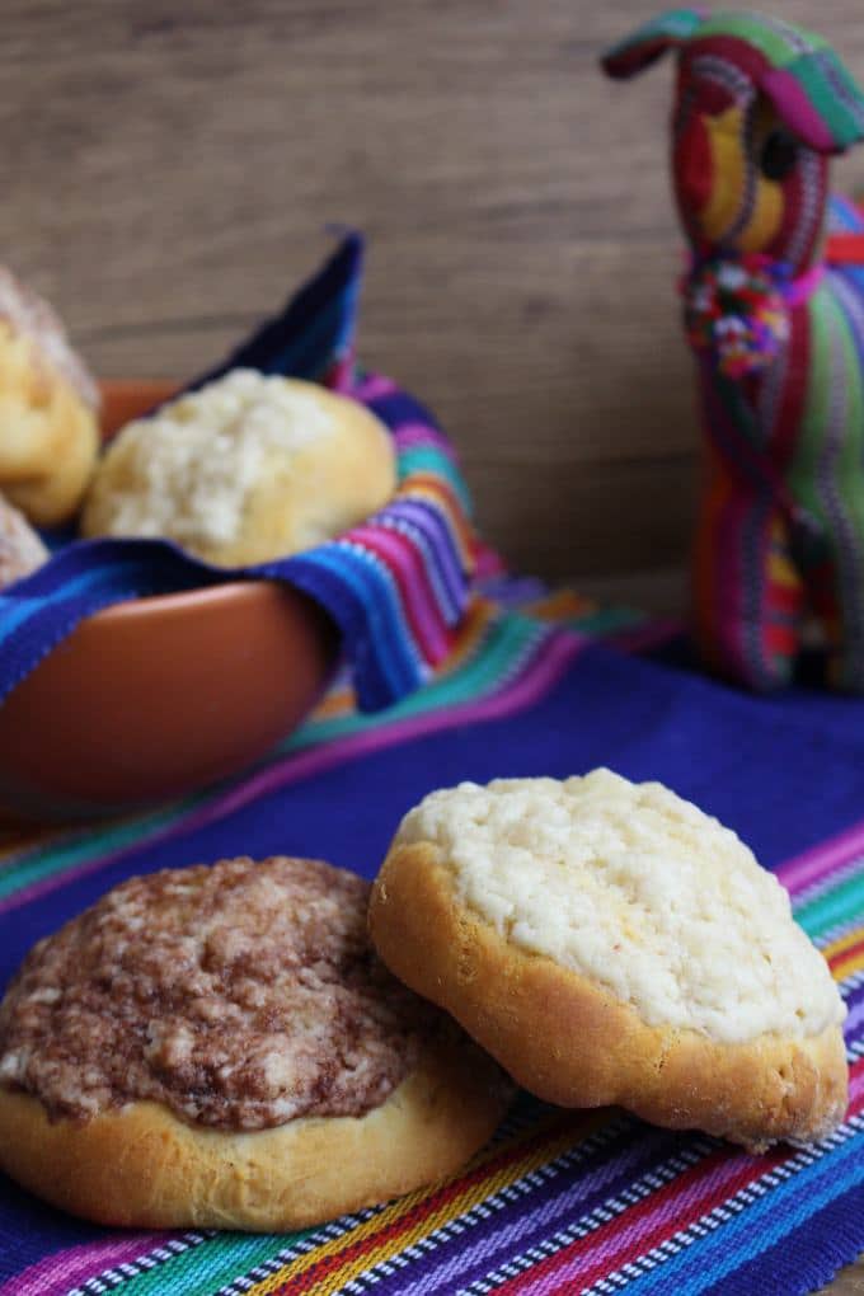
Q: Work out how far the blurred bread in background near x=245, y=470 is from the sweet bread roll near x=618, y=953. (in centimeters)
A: 20.1 cm
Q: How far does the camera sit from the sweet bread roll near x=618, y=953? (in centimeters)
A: 48.6 cm
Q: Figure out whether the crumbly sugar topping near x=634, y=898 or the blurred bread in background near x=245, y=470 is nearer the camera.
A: The crumbly sugar topping
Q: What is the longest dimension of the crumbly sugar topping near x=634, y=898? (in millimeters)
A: 98 mm
